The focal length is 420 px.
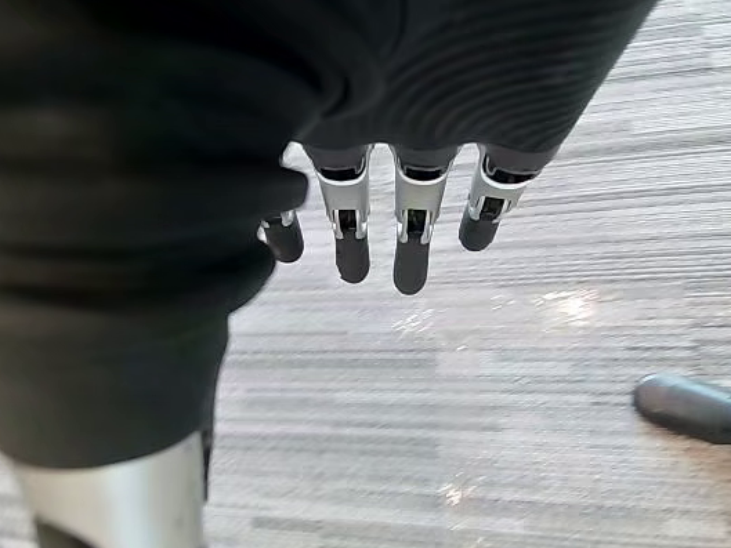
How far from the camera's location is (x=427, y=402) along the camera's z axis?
52.7 centimetres

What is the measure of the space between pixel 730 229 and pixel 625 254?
0.406ft

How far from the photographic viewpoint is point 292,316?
2.003ft

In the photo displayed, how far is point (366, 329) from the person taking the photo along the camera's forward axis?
1.888 ft

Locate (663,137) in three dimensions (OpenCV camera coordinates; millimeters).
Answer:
(396, -181, 546)

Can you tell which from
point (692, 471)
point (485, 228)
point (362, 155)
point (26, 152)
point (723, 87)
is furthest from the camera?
point (723, 87)

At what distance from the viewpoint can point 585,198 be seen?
0.55m

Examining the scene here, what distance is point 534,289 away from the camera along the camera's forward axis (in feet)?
1.75

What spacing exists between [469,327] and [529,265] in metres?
0.12

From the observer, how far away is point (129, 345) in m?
0.05

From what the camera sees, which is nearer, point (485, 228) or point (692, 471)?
point (485, 228)

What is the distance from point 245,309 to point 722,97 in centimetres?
72.1

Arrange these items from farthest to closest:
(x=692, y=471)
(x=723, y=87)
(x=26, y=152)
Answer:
(x=723, y=87), (x=692, y=471), (x=26, y=152)

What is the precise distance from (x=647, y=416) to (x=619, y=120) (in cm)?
38.9

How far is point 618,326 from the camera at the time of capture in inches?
19.55

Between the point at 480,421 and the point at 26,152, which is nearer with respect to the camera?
the point at 26,152

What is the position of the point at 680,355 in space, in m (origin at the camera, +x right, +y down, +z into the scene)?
(0.370, 0.096, 0.471)

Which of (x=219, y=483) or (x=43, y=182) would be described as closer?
(x=43, y=182)

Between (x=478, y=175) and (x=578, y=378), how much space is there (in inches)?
17.74

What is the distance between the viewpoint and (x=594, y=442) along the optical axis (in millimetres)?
468

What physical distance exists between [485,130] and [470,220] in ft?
0.29

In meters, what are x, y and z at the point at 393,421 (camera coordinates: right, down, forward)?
(0.036, 0.192, 0.531)

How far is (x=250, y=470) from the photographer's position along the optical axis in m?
0.56
